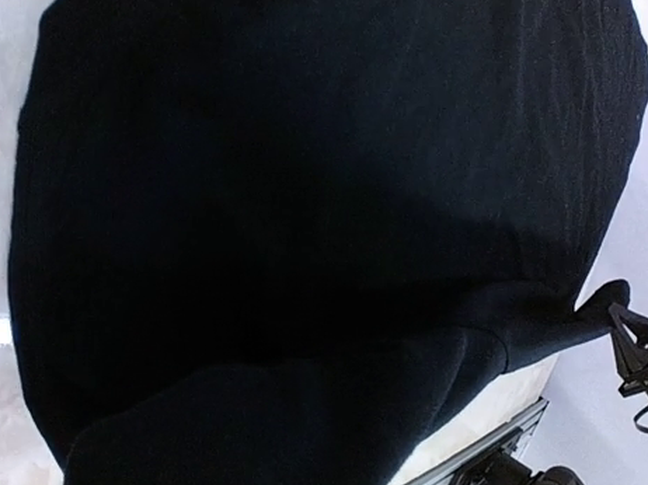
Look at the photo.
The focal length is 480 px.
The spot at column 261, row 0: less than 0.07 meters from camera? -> nope
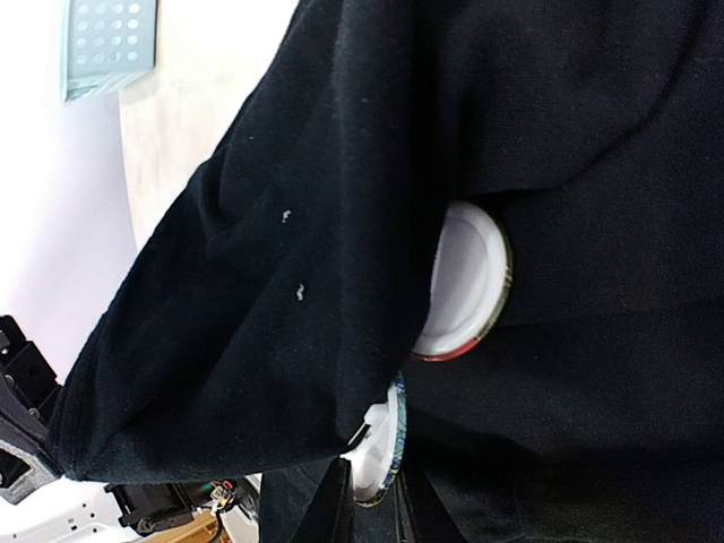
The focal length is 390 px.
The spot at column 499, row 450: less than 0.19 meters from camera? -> yep
